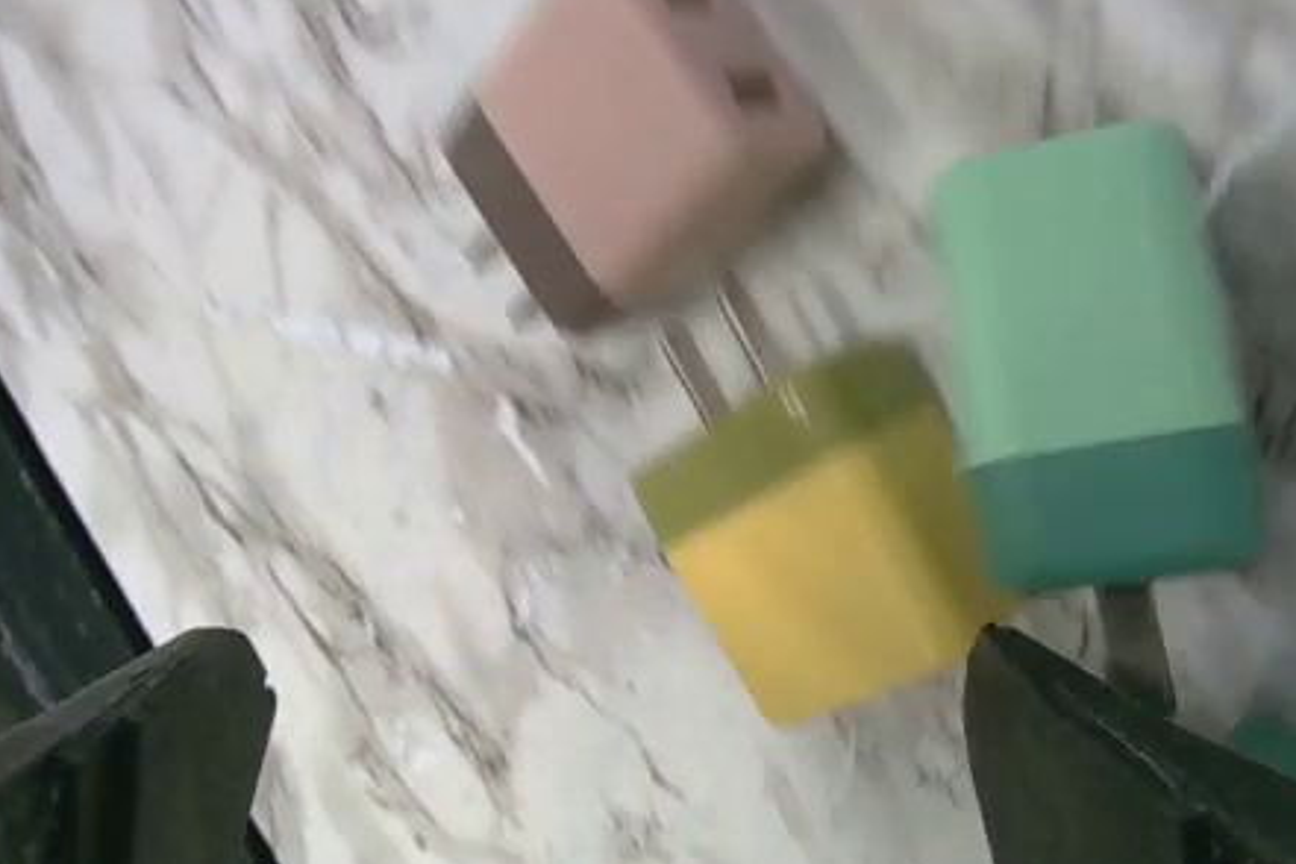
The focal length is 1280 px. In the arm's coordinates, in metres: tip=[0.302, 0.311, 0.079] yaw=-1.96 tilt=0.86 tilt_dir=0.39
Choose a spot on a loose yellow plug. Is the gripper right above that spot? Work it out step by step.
Loose yellow plug: pixel (827, 536)
Where the gripper would land: (785, 563)
Gap right in the image: about 0.007 m
Gap up in the image: about 0.005 m
Image right, in the arm's axes = (cos(yaw), sin(yaw)) = (cos(-1.96), sin(-1.96)) = (-0.379, -0.925)
Image up, in the arm's axes = (-sin(yaw), cos(yaw)) = (0.925, -0.379)
Move = gap right * image right + gap up * image up = 0.007 * (-0.379, -0.925) + 0.005 * (0.925, -0.379) = (0.002, -0.008) m
New position = tip + move = (0.302, 0.311) + (0.002, -0.008) = (0.304, 0.303) m
Distance to move = sqrt(0.002^2 + (-0.008)^2) = 0.008 m
Lined up (within 0.02 m)? 0.008 < 0.02, so yes
